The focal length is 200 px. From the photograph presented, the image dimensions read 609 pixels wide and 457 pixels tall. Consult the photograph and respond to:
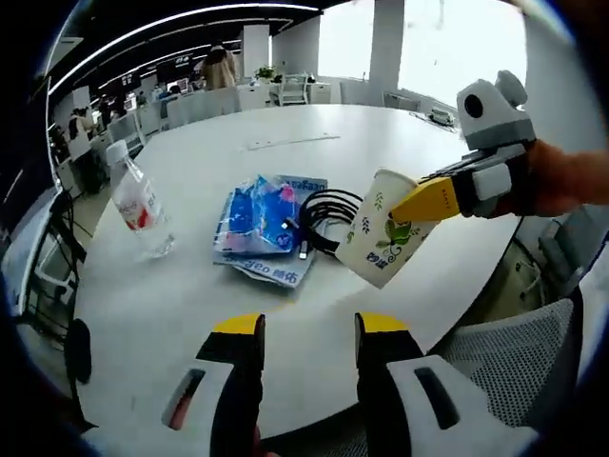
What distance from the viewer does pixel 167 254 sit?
244 millimetres

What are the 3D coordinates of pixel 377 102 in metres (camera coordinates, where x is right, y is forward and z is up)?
(0.587, 1.456, 1.102)

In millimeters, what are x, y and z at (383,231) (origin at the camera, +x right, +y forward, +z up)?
(51, 136, -3)

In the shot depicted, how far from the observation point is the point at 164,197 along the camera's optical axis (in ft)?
1.13

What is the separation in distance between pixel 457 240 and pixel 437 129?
1095mm

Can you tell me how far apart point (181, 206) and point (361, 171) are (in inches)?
15.15

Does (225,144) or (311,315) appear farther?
(225,144)

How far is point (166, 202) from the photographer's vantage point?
0.33 metres

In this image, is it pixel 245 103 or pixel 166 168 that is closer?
pixel 166 168

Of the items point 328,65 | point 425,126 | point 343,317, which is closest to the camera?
point 343,317

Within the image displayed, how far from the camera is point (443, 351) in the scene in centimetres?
16.0

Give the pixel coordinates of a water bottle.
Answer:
(139, 203)

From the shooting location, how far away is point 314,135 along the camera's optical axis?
0.60 meters

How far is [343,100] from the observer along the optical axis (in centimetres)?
135.0

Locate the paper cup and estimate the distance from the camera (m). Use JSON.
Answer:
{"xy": [383, 242], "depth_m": 0.136}

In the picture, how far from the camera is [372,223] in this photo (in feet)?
0.46

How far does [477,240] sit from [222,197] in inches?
19.44

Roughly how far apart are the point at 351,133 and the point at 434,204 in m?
0.62

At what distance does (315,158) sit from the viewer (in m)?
0.47
